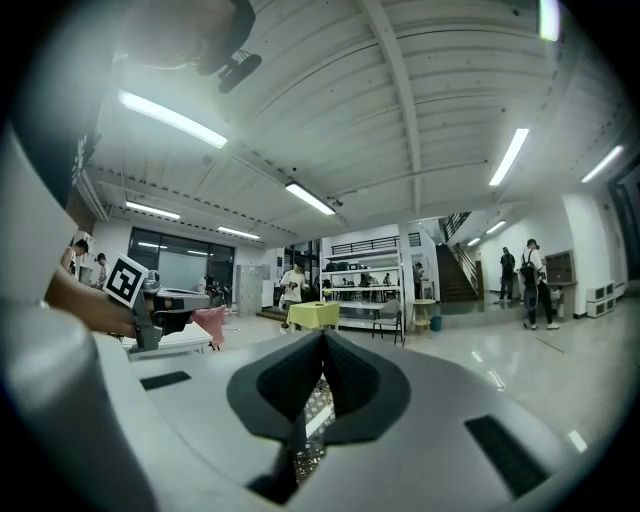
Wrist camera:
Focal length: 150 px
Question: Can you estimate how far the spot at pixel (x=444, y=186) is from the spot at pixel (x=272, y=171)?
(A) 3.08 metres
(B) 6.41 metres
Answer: A

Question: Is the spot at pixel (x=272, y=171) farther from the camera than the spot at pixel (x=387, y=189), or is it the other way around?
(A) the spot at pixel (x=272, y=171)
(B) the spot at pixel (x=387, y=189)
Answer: B

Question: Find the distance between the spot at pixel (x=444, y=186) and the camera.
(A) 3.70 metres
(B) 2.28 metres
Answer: B

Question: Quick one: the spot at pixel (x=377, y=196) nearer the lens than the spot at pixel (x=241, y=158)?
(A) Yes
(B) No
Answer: B

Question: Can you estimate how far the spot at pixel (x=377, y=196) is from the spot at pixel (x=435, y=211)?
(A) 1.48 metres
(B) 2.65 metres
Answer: A

